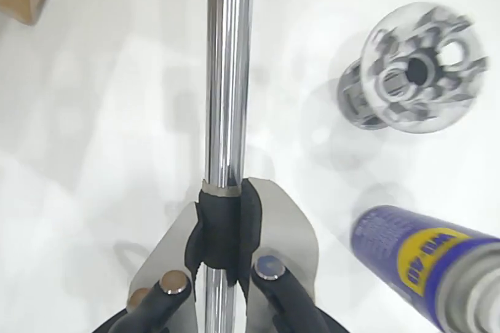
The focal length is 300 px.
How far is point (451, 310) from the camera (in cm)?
10.9
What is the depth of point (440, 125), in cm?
13.5
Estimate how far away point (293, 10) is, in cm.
18.1
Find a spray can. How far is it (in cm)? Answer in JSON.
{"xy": [474, 284], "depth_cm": 10.3}
